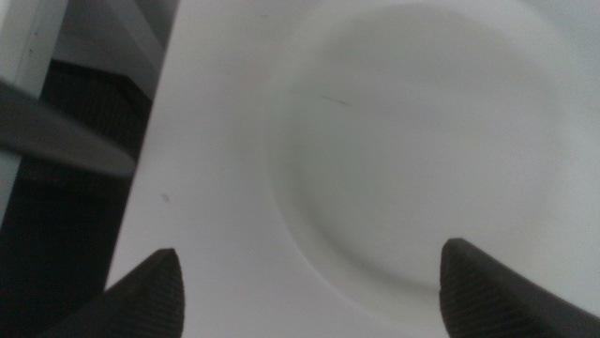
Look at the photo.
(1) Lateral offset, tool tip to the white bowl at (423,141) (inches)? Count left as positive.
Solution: -2.5
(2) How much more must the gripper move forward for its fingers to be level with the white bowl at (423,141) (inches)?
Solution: 4.7
